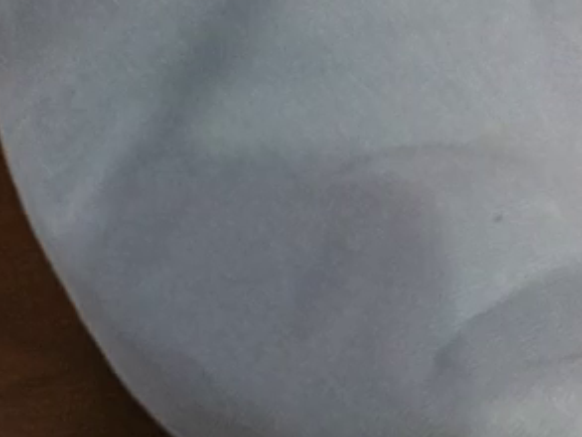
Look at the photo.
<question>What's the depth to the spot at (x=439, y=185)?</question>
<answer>82 millimetres.</answer>
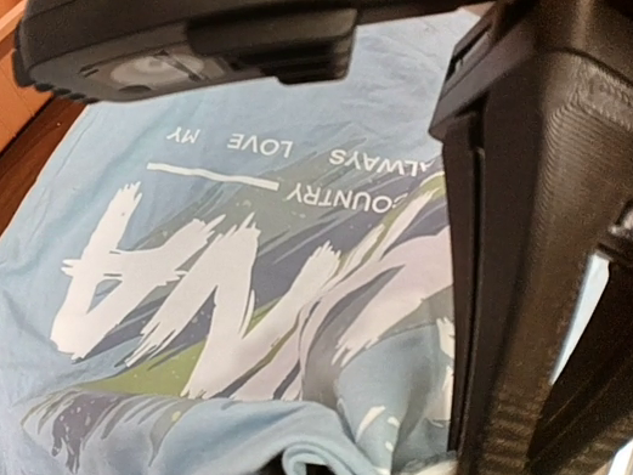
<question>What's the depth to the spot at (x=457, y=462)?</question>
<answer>63 millimetres.</answer>
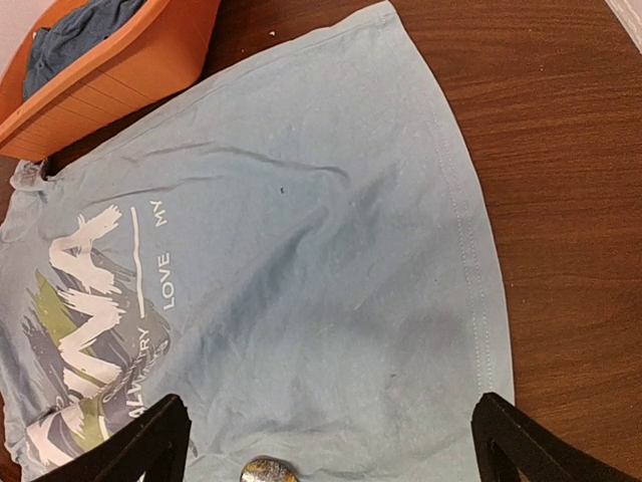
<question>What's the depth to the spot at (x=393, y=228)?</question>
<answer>198 millimetres.</answer>
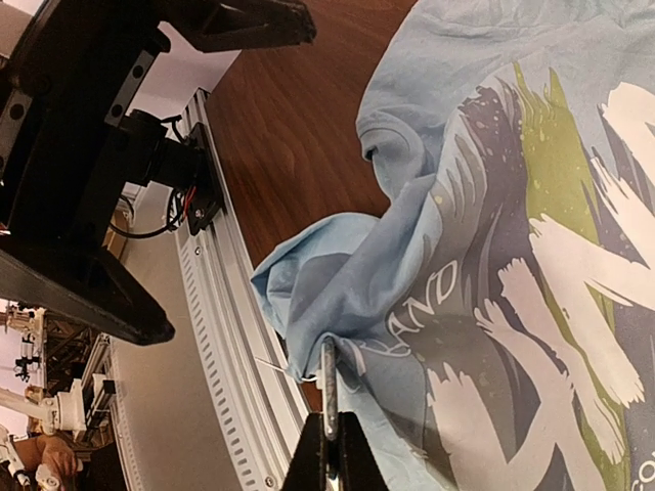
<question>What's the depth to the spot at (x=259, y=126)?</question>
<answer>389 millimetres.</answer>
